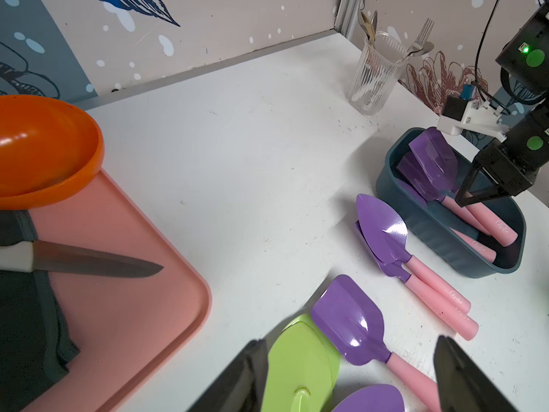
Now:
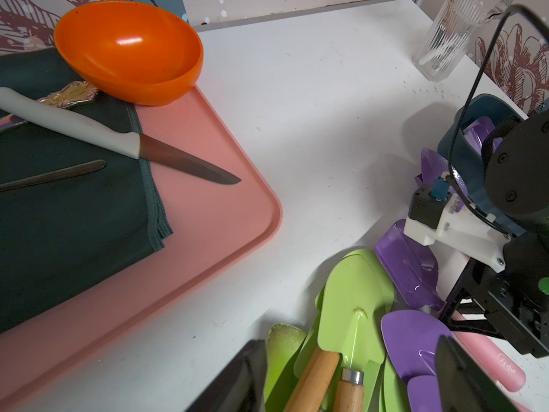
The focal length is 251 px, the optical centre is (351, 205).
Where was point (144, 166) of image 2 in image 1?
[41, 278]
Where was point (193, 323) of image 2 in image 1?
out of view
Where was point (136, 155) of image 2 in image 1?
[28, 268]
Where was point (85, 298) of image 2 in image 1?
out of view
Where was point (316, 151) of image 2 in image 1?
[249, 215]
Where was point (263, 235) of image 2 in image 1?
[192, 325]
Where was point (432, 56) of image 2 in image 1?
[363, 92]
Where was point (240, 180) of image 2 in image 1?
[161, 268]
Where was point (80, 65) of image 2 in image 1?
out of view
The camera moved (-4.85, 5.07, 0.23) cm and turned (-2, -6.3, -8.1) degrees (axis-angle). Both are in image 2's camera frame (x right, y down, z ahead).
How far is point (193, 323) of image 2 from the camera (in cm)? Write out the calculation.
In image 1: out of view, so can't triangulate
Depth ≈ 21.1 cm
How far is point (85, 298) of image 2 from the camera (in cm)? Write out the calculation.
In image 1: out of view, so can't triangulate
Depth ≈ 19.3 cm
